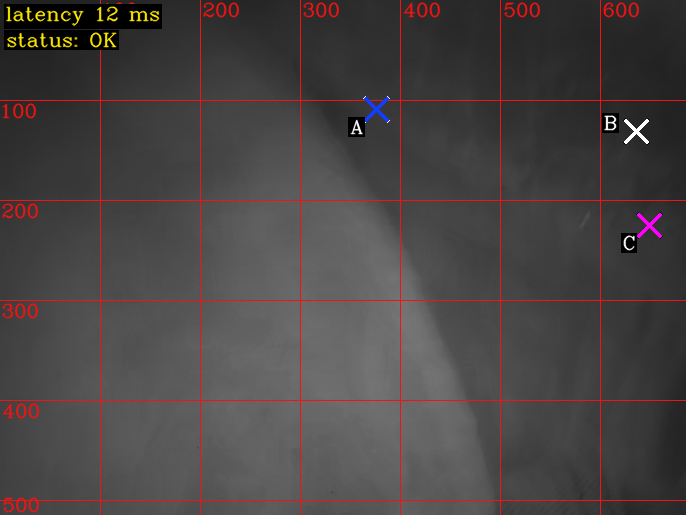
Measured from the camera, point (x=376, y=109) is 12.6 centimeters away.
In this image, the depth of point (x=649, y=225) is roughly 15.1 centimeters.
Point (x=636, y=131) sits 14.5 centimeters from the camera.
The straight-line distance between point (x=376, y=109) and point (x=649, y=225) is 8.9 centimeters.
